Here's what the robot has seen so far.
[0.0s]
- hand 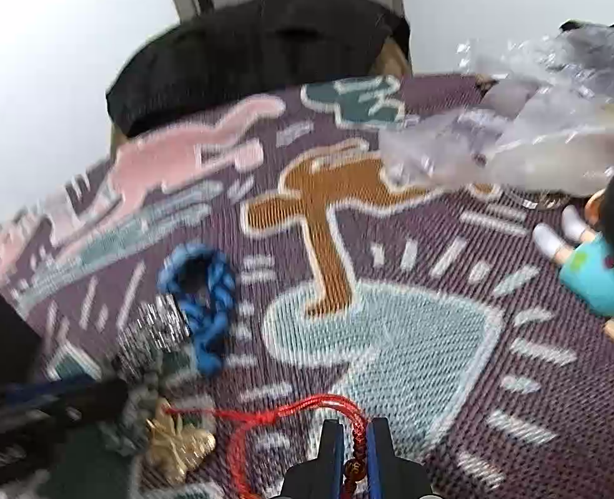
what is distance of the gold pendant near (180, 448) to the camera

144 millimeters

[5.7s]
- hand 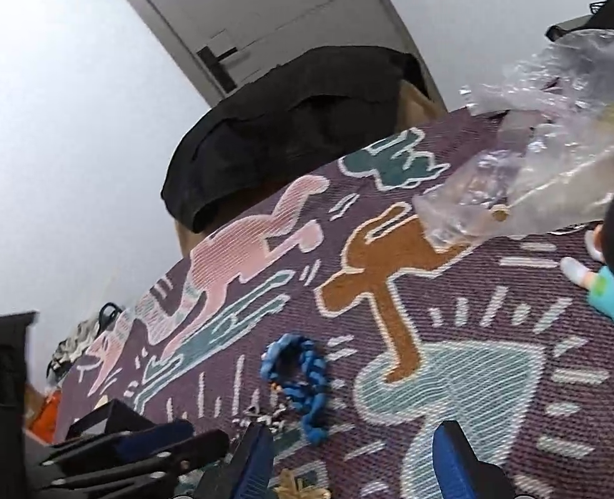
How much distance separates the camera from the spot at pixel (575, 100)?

224 millimeters

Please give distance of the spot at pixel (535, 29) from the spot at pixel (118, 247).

1888 millimeters

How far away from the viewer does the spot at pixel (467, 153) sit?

374 millimeters

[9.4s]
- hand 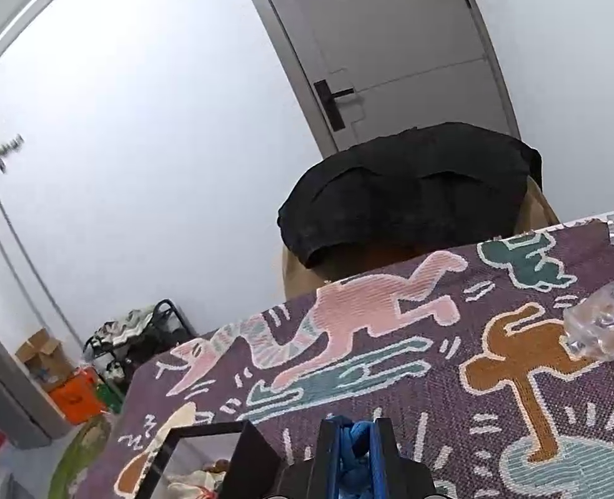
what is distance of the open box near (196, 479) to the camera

302 millimeters

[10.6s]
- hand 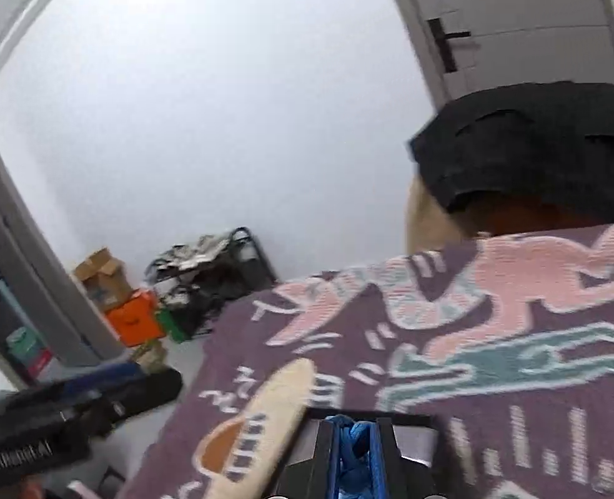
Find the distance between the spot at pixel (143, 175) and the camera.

1989 millimeters

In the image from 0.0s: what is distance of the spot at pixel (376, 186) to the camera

267 millimeters

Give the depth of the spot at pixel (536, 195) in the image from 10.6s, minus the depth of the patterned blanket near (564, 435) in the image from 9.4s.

314 millimeters

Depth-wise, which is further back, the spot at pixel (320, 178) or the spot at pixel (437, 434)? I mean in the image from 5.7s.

the spot at pixel (320, 178)

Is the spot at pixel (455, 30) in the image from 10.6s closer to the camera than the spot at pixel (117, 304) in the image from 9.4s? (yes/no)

yes

